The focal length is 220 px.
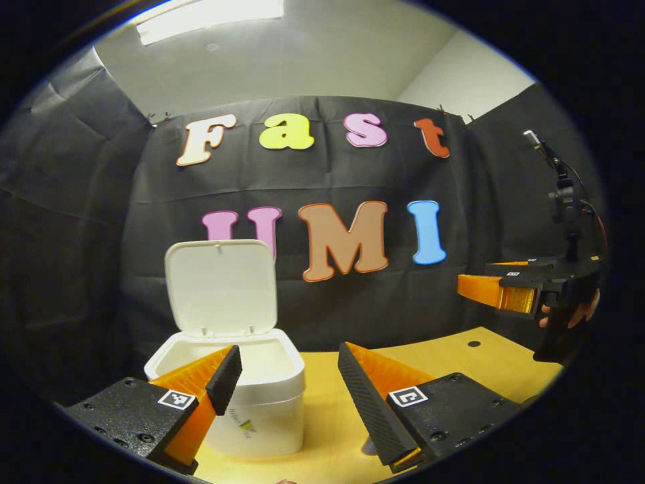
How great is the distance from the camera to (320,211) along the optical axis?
71.1 centimetres

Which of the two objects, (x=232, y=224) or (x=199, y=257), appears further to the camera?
(x=232, y=224)

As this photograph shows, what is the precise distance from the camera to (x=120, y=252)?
59.1 cm

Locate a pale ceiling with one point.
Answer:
(296, 60)

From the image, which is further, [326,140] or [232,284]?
[326,140]

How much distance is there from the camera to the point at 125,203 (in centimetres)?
61.9

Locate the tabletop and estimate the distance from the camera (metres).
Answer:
[450, 356], 0.513 metres

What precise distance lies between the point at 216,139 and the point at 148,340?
1.097m

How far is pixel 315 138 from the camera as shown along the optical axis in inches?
30.53

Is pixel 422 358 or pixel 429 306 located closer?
pixel 422 358

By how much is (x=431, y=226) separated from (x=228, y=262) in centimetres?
72.9

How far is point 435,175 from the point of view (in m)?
0.763

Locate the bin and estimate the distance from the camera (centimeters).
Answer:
[238, 398], 17.7 centimeters

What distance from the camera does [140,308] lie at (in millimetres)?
622

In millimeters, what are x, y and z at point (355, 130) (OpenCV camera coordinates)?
(159, -531, 778)

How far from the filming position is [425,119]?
0.779 metres

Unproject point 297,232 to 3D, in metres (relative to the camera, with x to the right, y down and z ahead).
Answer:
(-0.084, -0.036, 0.729)

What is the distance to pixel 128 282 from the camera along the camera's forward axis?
614mm

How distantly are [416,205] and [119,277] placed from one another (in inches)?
49.40

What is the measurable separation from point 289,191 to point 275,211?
0.320ft
